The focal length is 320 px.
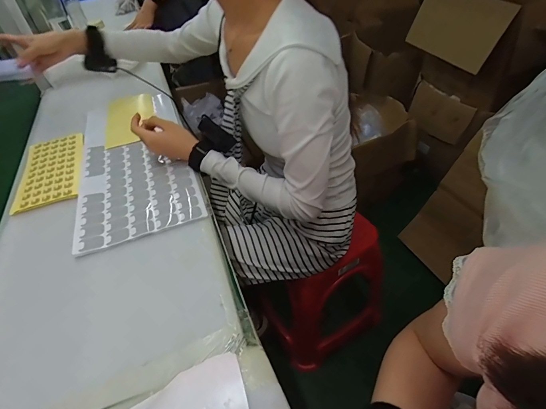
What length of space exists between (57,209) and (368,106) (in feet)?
4.489

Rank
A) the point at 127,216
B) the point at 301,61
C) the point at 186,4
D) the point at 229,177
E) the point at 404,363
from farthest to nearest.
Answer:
the point at 186,4 → the point at 229,177 → the point at 127,216 → the point at 301,61 → the point at 404,363

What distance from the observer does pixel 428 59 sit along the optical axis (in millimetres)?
1332

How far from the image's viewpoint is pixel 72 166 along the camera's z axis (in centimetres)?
60.9

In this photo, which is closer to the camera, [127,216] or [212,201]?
[127,216]

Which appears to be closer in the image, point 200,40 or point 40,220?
point 40,220

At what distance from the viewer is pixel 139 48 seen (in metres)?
0.758

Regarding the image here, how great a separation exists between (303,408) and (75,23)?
1705 millimetres

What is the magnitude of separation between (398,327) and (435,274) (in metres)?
0.292

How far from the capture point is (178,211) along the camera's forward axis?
19.78 inches

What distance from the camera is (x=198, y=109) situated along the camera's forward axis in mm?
1490

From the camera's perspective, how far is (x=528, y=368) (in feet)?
0.579

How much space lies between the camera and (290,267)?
69.9cm

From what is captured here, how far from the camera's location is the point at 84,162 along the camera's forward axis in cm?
61.6

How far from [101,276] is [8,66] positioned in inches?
20.78

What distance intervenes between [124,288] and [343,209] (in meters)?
0.431

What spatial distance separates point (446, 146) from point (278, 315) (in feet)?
3.596

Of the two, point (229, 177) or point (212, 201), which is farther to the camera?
point (212, 201)

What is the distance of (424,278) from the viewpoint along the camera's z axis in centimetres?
119.3

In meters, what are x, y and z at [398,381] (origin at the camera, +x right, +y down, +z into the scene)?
(0.136, 0.192, 0.347)

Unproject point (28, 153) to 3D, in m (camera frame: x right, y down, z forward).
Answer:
(-0.506, -0.106, 0.661)

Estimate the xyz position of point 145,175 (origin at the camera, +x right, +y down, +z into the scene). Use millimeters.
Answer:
(-231, -52, 578)

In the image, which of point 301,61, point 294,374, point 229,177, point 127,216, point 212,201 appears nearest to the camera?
point 301,61
